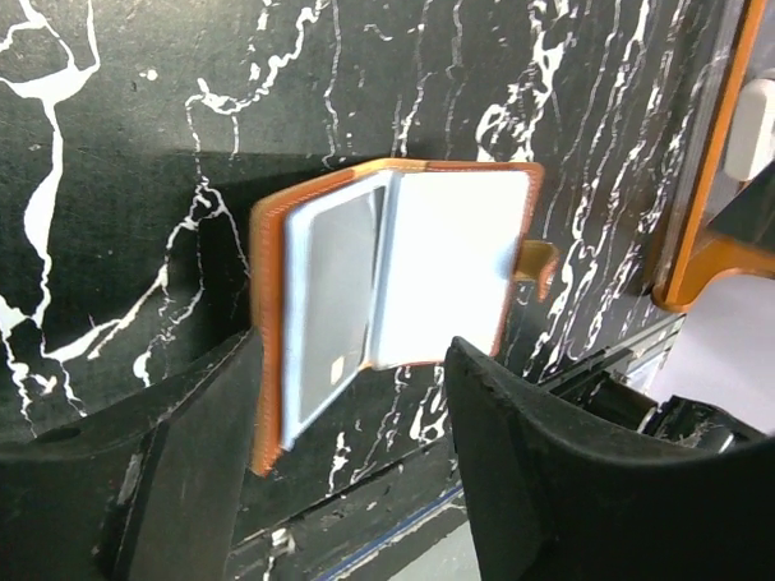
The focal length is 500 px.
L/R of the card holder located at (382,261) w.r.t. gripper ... Right.
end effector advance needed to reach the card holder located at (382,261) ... 0.065 metres.
